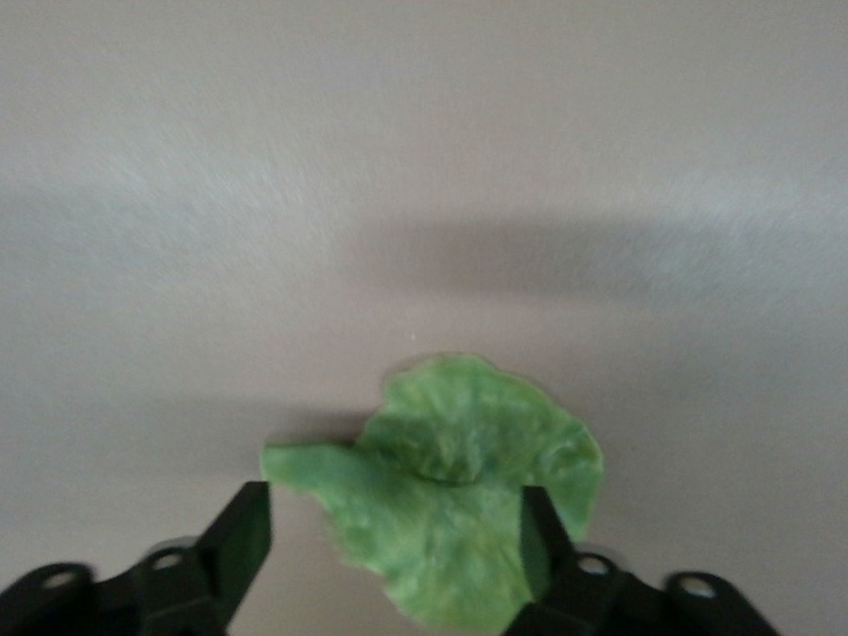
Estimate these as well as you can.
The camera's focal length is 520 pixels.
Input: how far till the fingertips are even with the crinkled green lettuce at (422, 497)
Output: About 5.0 centimetres.
